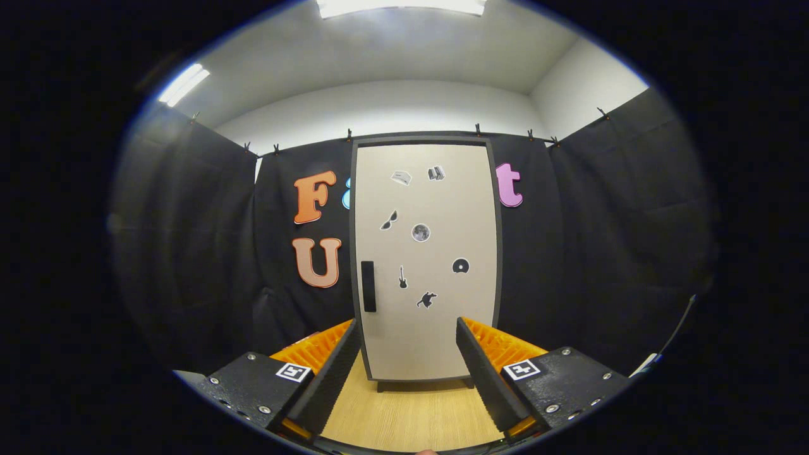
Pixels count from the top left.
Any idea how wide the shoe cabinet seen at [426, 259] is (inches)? 14 inches.
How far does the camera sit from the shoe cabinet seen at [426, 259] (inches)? 19 inches.
